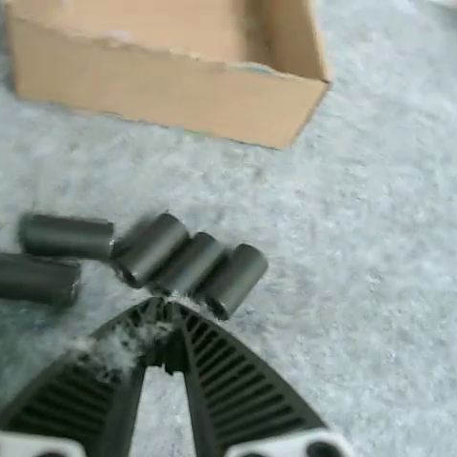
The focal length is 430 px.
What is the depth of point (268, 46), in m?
0.294
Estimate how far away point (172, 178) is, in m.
0.215
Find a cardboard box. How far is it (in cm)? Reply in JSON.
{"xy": [228, 69], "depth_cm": 19.7}
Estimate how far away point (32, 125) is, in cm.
21.0
